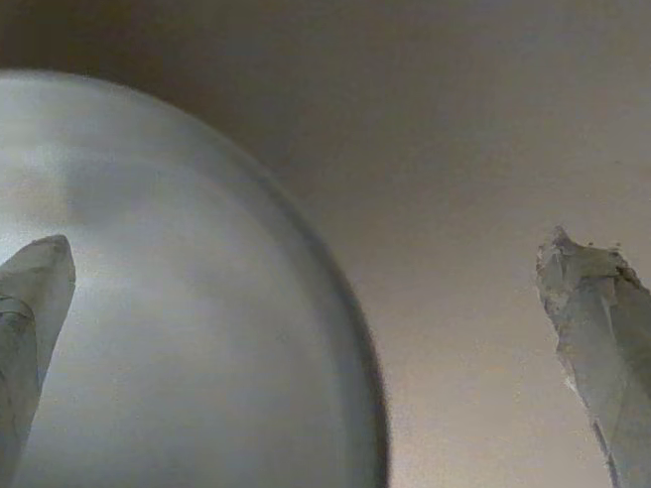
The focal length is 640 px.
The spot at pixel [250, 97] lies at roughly 17.2 centimeters from the camera.
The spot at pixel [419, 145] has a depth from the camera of 17.5 centimeters.
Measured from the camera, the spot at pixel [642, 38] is 18.0 centimeters away.
